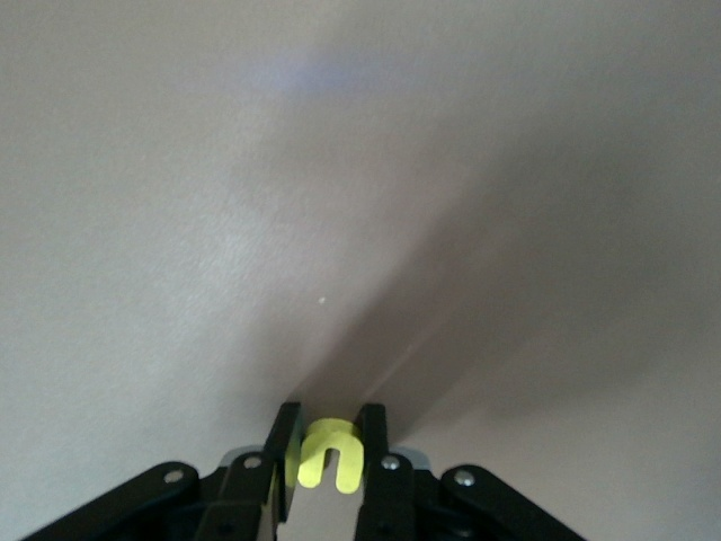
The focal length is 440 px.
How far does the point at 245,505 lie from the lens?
9.4cm

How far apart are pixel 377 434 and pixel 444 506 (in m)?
0.033

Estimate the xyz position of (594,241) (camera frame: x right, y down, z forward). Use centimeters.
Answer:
(7.7, -1.0, 14.5)

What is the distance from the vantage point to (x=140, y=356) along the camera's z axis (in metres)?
0.158

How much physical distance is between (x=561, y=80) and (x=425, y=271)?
0.074 metres

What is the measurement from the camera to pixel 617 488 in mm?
162

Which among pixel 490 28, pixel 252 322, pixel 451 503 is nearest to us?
pixel 451 503

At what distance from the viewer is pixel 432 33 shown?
0.441 ft

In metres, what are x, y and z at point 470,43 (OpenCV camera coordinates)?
(0.033, -0.071, 0.135)

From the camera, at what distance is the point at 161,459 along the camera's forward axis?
0.165 metres

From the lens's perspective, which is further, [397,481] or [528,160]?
[528,160]

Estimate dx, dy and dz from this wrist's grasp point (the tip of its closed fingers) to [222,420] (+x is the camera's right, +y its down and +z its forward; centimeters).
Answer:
(-4.2, -0.4, -0.2)

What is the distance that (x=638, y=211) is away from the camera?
0.143 metres

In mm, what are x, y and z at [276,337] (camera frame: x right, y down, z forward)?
(-31, 23, 155)

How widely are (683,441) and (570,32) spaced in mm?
148

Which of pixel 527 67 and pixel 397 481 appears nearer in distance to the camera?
pixel 397 481

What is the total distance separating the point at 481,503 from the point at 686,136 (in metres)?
0.129

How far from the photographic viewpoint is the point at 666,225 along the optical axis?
0.143 m

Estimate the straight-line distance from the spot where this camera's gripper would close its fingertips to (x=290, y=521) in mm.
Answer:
41

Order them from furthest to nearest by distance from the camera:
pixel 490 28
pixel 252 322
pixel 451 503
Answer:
pixel 252 322
pixel 490 28
pixel 451 503

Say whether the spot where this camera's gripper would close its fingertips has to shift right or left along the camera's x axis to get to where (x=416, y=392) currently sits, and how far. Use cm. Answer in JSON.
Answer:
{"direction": "right", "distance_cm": 3.0}

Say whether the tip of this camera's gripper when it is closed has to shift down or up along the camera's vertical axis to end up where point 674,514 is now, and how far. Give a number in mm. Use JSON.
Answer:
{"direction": "down", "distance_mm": 32}

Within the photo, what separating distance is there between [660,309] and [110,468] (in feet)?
0.690

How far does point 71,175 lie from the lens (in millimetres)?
146

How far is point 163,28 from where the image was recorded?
5.37 inches

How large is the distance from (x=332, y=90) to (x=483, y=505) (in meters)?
0.124

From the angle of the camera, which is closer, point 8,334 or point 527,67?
point 527,67
